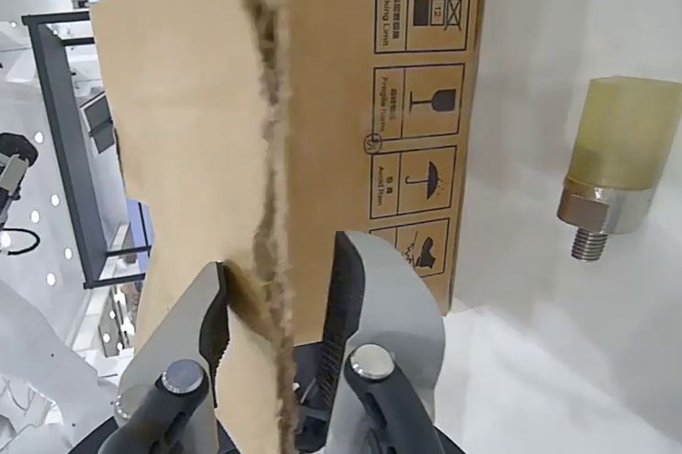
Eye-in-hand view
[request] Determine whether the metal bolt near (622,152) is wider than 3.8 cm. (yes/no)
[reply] No
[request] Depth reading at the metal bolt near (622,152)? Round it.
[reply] 12 cm from the camera.
